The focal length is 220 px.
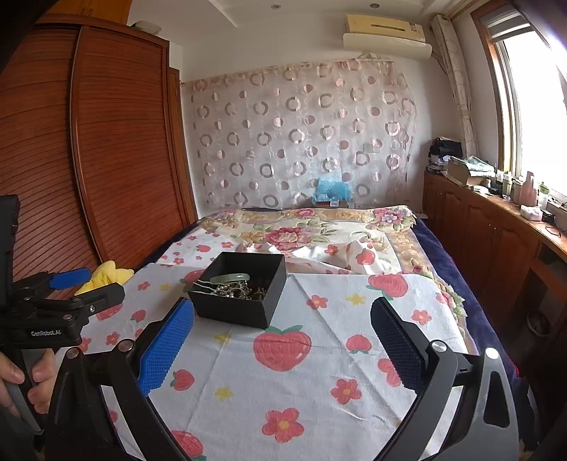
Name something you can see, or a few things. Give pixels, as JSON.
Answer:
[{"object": "box", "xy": [241, 294]}]

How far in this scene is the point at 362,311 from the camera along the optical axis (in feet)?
1.035

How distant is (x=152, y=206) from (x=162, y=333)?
1.257 m

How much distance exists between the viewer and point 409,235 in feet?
3.542

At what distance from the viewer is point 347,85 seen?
1.616 meters

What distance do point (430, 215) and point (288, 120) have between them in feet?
5.442

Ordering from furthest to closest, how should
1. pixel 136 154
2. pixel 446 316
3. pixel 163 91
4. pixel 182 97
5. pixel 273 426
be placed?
1. pixel 182 97
2. pixel 163 91
3. pixel 136 154
4. pixel 446 316
5. pixel 273 426

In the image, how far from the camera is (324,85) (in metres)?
1.654

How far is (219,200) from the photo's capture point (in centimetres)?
234.2

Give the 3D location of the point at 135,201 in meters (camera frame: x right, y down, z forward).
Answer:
(-0.780, -0.200, 0.961)

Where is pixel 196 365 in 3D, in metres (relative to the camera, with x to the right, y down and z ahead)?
(-0.118, 0.174, 0.247)

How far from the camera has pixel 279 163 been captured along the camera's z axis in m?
2.071

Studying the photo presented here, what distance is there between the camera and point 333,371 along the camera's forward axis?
228mm

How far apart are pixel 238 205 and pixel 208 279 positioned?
2.047 metres

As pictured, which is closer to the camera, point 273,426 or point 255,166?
point 273,426

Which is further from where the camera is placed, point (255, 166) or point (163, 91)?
point (255, 166)

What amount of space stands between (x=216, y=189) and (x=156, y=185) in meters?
1.200

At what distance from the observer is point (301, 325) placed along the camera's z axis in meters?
0.309
